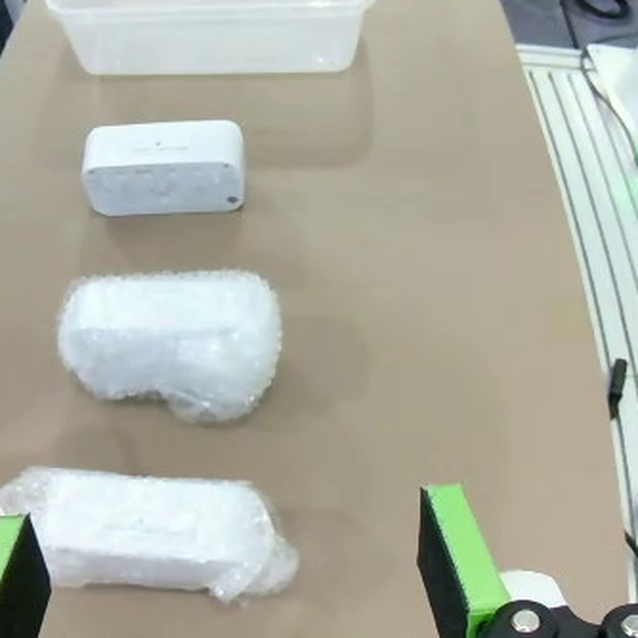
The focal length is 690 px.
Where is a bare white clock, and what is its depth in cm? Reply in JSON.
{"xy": [161, 169], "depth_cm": 55.6}
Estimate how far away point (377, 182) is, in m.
0.615
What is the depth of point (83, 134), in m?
0.676
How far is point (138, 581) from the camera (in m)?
0.428
